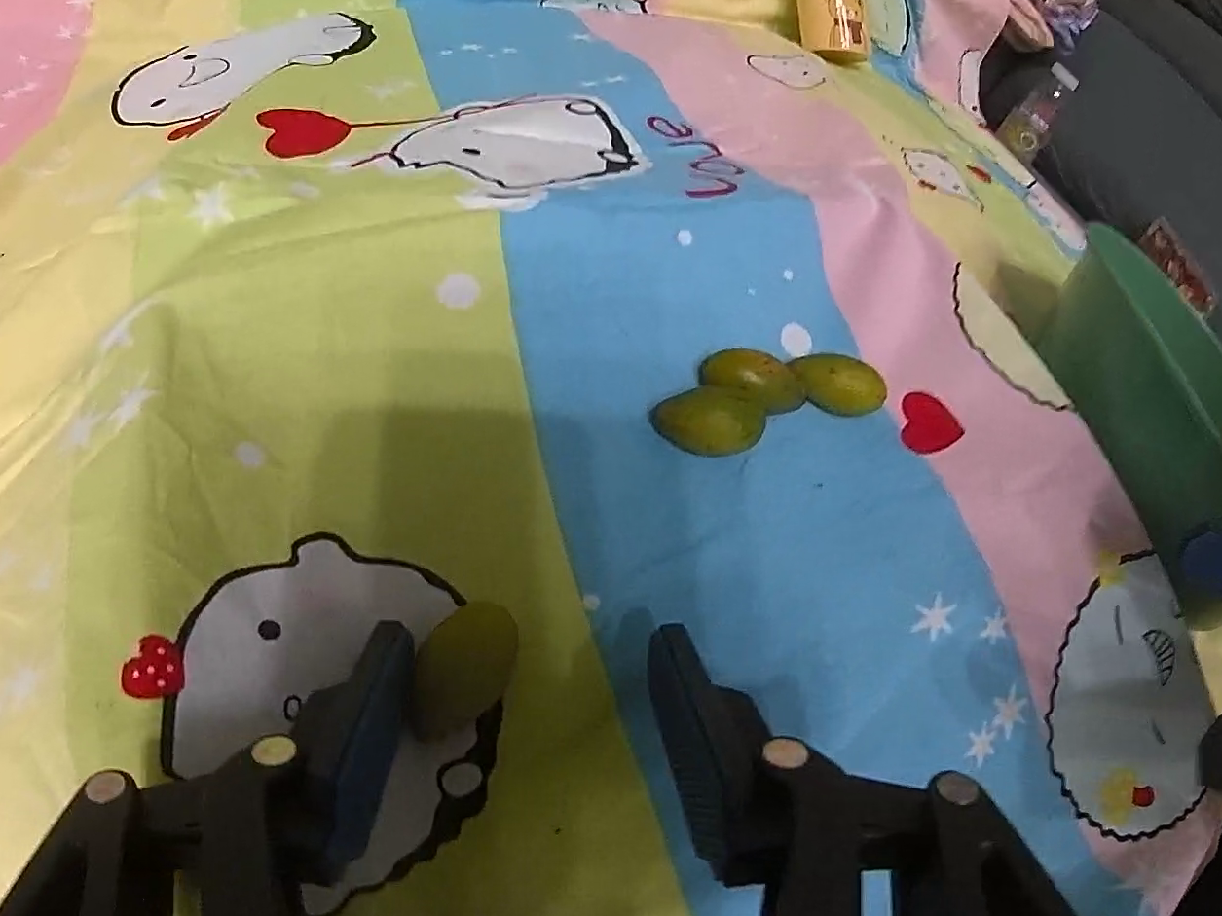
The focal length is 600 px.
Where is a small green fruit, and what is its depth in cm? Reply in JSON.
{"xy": [464, 667], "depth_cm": 11.4}
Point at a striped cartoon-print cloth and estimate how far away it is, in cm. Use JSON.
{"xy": [248, 339], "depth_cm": 13.3}
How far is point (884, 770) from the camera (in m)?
0.119
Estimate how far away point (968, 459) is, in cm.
16.2
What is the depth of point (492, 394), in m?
0.150
